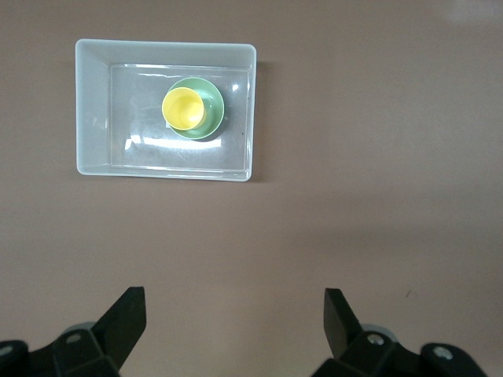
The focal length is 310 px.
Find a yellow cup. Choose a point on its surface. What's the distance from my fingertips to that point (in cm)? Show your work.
Where the fingertips would meet: at (234, 307), depth ≈ 16.4 cm
Yellow cup: at (184, 114), depth ≈ 57.3 cm
Ahead = object depth − fingertip depth = 57.3 − 16.4 = 40.9 cm
Right of the fingertips ≈ -12.1 cm
Down from the fingertips ≈ -20.9 cm
Distance = √(ahead² + right² + down²) = √(40.9² + (-12.1)² + (-20.9)²) = 47.5 cm
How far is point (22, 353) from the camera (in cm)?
9.8
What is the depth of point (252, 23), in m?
0.62
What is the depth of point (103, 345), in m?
0.11
